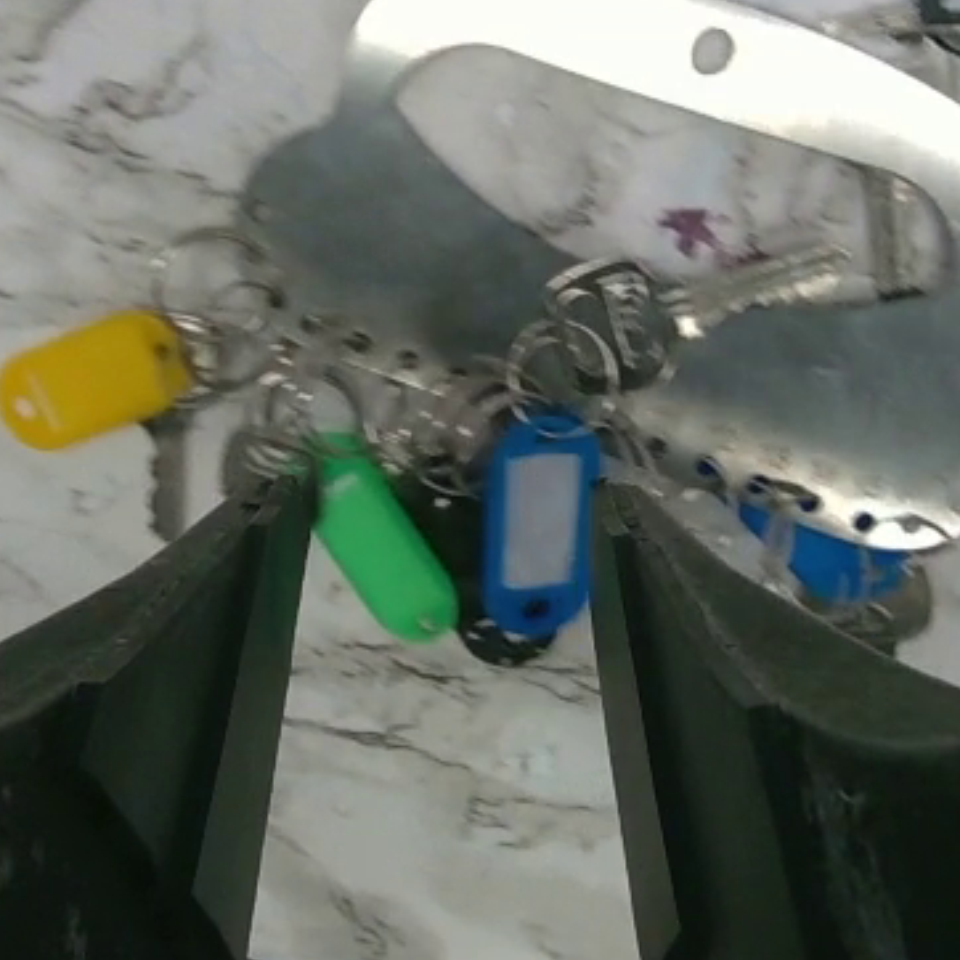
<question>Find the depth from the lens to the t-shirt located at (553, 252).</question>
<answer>I don't see the t-shirt anywhere in the frame.</answer>
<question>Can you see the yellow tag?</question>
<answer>Yes.</answer>
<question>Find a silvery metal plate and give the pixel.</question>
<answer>(871, 369)</answer>
